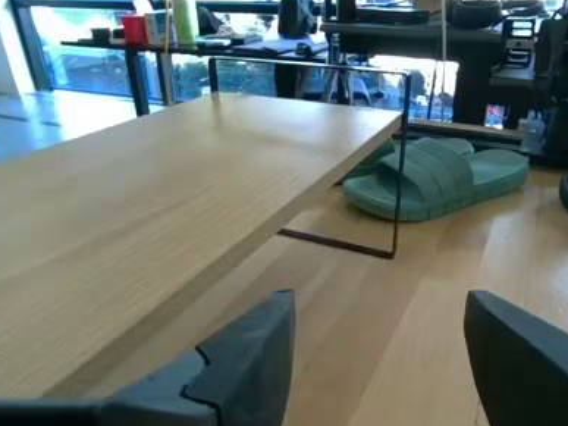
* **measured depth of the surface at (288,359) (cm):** 8
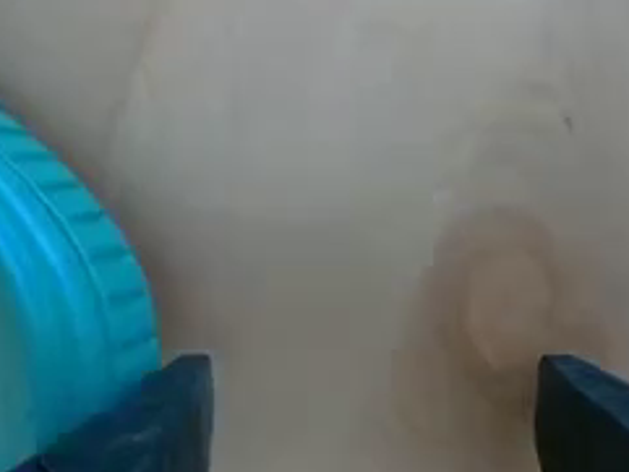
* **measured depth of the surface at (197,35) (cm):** 11
